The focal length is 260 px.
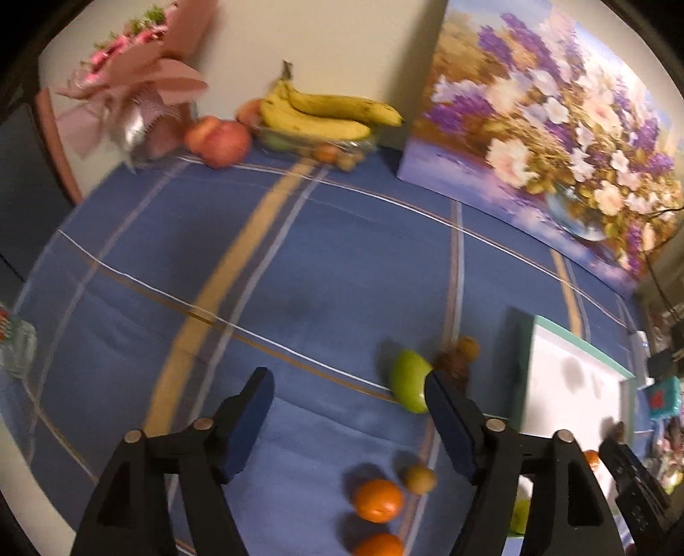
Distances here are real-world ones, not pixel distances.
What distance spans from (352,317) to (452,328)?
10.0 centimetres

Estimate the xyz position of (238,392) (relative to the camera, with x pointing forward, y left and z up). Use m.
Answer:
(0.188, 0.085, -0.073)

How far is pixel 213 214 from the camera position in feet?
0.90

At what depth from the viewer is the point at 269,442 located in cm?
17.3

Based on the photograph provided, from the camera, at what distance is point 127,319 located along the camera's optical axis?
19.7cm

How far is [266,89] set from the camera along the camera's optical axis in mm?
324

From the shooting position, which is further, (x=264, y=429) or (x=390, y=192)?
(x=390, y=192)

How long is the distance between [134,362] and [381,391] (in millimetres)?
226

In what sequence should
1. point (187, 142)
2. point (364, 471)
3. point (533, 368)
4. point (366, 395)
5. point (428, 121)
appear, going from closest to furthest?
point (364, 471) → point (366, 395) → point (533, 368) → point (428, 121) → point (187, 142)

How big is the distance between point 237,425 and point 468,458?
70 mm

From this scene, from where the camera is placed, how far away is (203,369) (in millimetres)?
191

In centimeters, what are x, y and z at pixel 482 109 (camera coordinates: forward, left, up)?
(24.1, -17.8, 25.0)

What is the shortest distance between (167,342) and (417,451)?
0.23 meters

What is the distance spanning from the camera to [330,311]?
233 millimetres

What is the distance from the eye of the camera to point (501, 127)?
0.25 meters

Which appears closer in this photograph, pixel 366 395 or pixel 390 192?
pixel 366 395

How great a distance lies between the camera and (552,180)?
26.8 centimetres

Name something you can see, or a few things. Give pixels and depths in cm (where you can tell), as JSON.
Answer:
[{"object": "blue plaid tablecloth", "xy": [299, 265], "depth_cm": 25.2}, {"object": "large flower painting", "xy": [543, 128]}]
